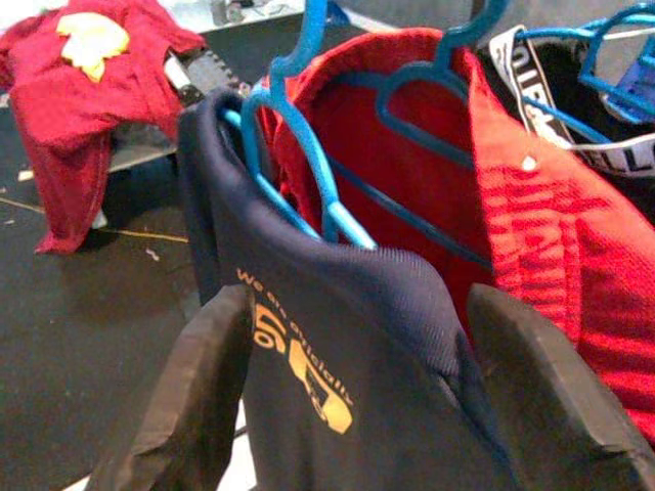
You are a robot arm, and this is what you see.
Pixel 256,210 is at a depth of nineteen centimetres.
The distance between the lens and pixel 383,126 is twenty-two centimetres.
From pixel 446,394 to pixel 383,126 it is fifteen centimetres.
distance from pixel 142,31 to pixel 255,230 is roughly one hundred twenty centimetres
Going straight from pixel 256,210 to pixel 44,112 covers one hundred nine centimetres.
